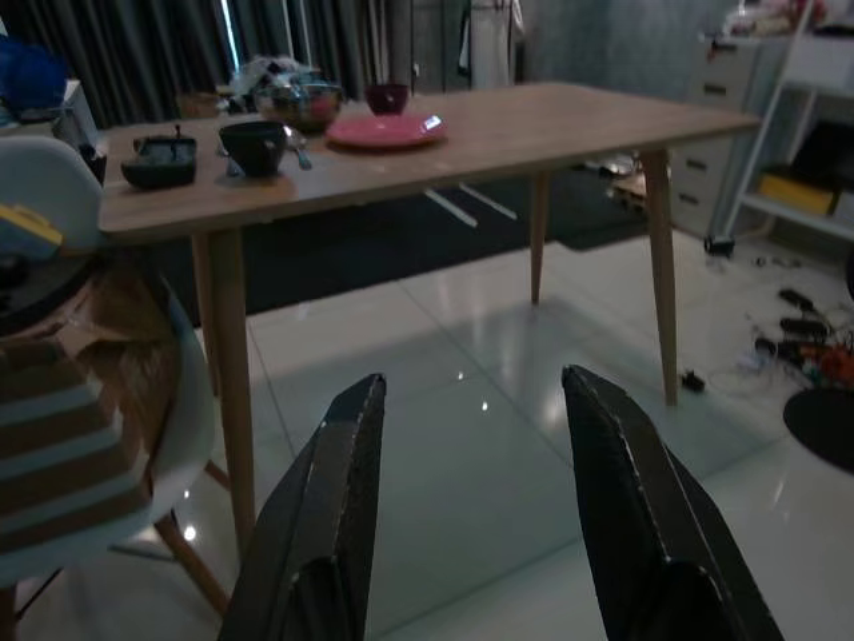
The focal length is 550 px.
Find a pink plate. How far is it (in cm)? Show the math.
Pixel: (410, 130)
Endpoints: (327, 135), (446, 128)
Apparent size = √((446 - 327)² + (135 - 128)²) = 119 px
Physical size ≈ 20.1 cm
Distance = focal length × physical size / apparent size = 550 × 20.1 / 119 = 92.9 cm
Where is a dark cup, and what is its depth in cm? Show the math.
Pixel: (256, 146)
Endpoints: (226, 149), (284, 149)
Apparent size = 284 - 226 = 58 px
Physical size ≈ 8.0 cm
Distance = focal length × physical size / apparent size = 550 × 8.0 / 58 = 75.9 cm
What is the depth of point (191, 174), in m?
0.760
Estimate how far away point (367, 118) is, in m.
1.015
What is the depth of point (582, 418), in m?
0.099
